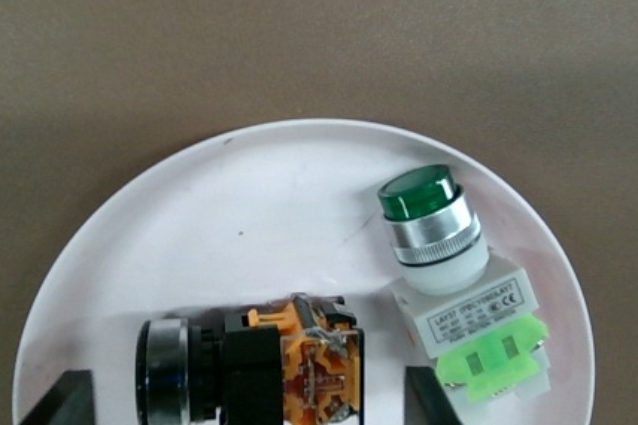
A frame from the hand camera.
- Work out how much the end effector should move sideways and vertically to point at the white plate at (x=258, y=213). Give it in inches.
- 0.0 inches to the right, 1.8 inches up
